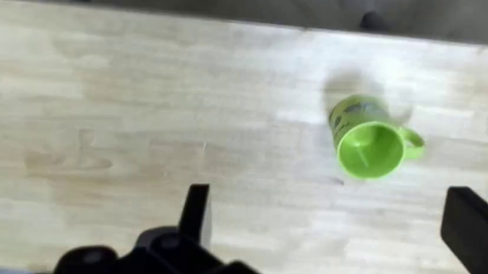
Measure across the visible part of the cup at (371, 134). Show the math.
Physical size ≈ 11.8 cm
Opposite edges: (350, 96), (392, 171)
Size in pixels = sqrt((392 - 350)^2 + (171 - 96)^2) = 86 px
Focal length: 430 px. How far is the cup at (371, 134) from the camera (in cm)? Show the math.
Distance = focal length * physical size / size in pixels = 430 * 11.8 / 86 = 59.0 cm
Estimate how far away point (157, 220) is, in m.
0.750
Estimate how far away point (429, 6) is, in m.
1.219
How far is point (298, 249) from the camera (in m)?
0.760
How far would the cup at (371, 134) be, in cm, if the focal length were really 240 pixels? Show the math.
Distance = focal length * physical size / size in pixels = 240 * 11.8 / 86 = 32.9 cm
